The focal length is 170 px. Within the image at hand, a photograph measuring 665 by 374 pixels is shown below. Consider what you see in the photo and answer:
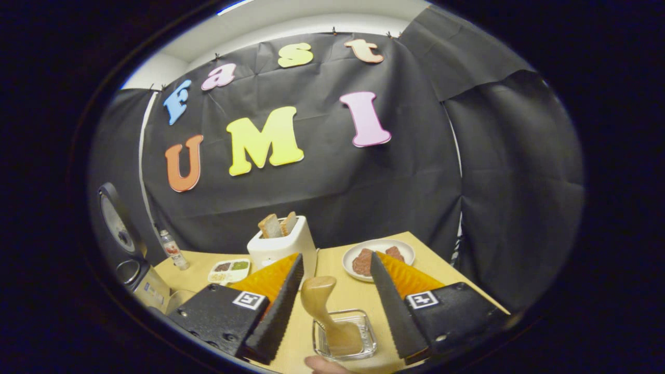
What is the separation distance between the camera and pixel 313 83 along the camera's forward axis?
25.22 inches

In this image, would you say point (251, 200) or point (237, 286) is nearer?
point (237, 286)

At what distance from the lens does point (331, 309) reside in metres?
0.259

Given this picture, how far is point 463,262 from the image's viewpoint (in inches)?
25.68

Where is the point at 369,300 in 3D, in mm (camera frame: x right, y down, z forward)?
(74, 261, 270)

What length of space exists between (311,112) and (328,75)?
0.889 ft

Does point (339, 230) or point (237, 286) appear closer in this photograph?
point (237, 286)

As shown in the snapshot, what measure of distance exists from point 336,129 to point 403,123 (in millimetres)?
307

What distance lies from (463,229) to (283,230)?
87.2 centimetres

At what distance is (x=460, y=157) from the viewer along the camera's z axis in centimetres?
61.9

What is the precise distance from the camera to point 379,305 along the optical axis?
247mm

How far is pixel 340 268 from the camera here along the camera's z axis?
41.8 centimetres

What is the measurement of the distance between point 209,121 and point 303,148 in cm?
53.8

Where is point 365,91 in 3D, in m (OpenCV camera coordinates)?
(0.144, -0.526, 0.630)

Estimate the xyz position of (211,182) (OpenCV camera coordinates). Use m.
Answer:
(-0.569, -0.046, 0.609)

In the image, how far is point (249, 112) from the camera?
63.5 cm

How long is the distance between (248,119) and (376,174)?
2.145ft

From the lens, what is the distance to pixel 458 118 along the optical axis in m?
0.541

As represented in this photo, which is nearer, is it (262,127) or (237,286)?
(237,286)

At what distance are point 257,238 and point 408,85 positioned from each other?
0.956 metres

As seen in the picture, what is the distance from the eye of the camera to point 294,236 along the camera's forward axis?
34.8cm
